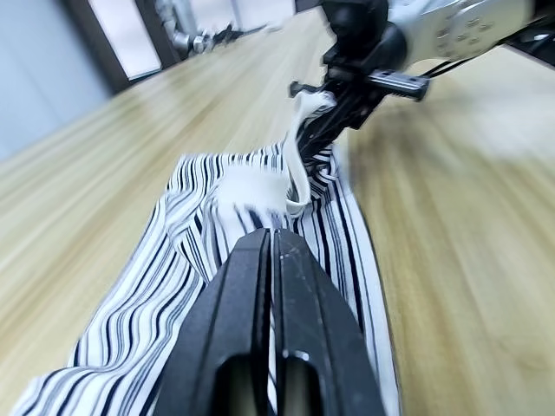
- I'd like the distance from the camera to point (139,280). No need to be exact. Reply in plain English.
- From the lens, point (139,280) is about 212 millimeters away.
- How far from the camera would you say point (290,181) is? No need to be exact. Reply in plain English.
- From where the picture was taken, point (290,181) is about 191 millimeters away.
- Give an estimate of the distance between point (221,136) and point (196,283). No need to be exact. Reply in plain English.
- Between point (221,136) and point (196,283), the distance is 308 millimeters.
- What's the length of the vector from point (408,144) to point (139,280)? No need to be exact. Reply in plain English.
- The vector from point (408,144) to point (139,280) has a length of 293 millimeters.
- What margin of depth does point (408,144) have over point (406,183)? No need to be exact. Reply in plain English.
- Relative to the camera, point (408,144) is deeper than point (406,183) by 50 millimeters.
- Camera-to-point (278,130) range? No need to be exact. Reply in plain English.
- Point (278,130) appears at a camera distance of 394 millimeters.
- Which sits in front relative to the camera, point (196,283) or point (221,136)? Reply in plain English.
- Checking point (196,283) against point (221,136), the one with less depth is point (196,283).
